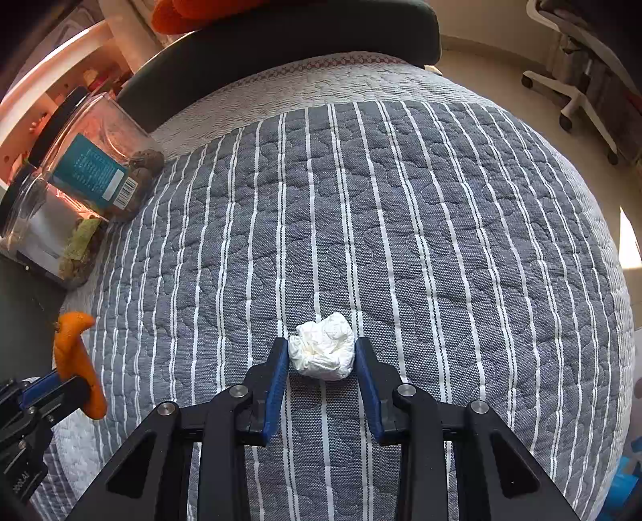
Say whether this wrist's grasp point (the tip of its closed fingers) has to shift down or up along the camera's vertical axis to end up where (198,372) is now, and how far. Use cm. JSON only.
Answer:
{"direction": "down", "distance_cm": 2.2}

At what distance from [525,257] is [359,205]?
115mm

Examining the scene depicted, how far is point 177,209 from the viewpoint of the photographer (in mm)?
182

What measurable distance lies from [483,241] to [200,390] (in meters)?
0.201

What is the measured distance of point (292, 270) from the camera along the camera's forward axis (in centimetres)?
14.8

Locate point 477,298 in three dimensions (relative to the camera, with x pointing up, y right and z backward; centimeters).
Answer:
(-1.0, 8.7, -11.9)

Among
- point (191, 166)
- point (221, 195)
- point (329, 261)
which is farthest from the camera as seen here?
point (191, 166)

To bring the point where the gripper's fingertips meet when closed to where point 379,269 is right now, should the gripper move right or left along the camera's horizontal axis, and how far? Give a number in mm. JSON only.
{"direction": "right", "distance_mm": 31}

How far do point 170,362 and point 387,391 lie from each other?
0.483 ft

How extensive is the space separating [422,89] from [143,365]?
0.352m

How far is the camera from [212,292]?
15.5 cm

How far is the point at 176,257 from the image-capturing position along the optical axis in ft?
0.556

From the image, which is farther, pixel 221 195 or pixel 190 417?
pixel 221 195

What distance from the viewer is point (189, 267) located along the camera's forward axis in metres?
0.164

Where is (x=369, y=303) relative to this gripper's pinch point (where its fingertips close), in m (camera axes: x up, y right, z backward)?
(0.024, 0.024, -0.002)

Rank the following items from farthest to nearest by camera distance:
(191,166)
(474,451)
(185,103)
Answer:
(185,103)
(191,166)
(474,451)

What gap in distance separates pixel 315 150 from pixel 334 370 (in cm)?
15.2

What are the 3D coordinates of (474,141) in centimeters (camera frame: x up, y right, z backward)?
(11.1, 12.1, -14.5)

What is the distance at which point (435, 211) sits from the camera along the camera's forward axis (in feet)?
0.457

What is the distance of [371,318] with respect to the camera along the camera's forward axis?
130 millimetres

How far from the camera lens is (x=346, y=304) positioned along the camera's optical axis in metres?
0.135

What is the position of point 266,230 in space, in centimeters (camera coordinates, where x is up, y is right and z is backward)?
(3.4, -3.7, -15.9)

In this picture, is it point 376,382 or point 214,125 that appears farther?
point 214,125

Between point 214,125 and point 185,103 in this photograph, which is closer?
point 214,125

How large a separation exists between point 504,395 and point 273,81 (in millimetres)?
371

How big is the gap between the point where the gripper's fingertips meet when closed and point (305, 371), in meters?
0.020

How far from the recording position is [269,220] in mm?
162
